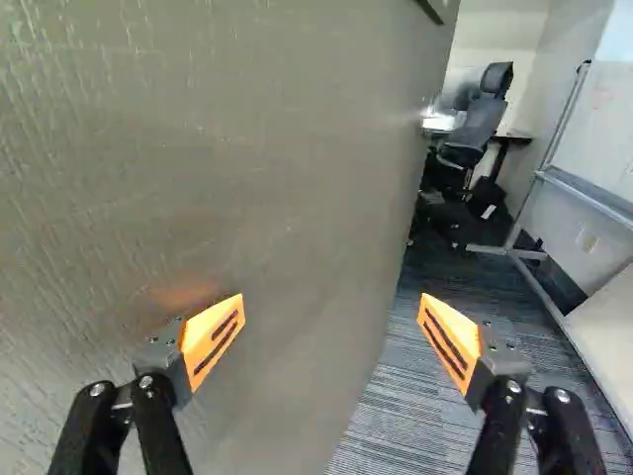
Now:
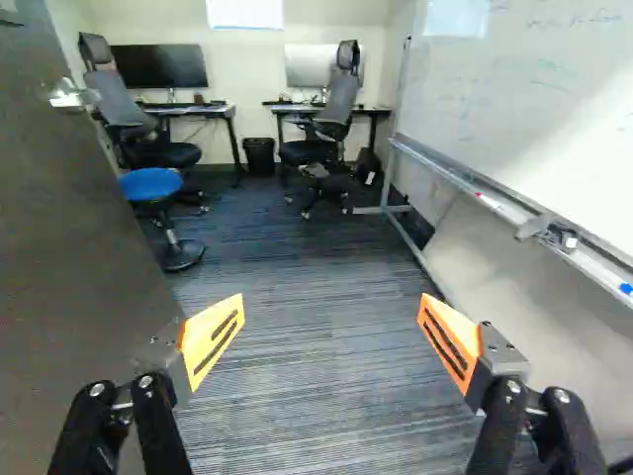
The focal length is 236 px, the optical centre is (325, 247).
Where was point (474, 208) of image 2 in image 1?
out of view
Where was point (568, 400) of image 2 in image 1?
on the gripper
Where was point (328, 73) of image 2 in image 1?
[462, 96]
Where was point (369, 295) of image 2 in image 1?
hidden
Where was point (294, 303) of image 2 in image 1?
[393, 338]
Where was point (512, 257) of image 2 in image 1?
out of view
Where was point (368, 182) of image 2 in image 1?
[484, 216]
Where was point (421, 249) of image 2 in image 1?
[565, 314]
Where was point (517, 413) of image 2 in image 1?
on the gripper
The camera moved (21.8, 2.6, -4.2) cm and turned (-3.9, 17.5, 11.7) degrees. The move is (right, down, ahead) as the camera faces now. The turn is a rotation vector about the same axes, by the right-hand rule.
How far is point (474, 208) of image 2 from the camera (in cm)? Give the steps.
Match in image 1: out of view, so can't triangulate
Depth ≈ 120.5 cm
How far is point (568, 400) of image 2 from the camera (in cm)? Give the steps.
Match in image 1: it moves with the camera, so can't triangulate
Depth ≈ 9.4 cm
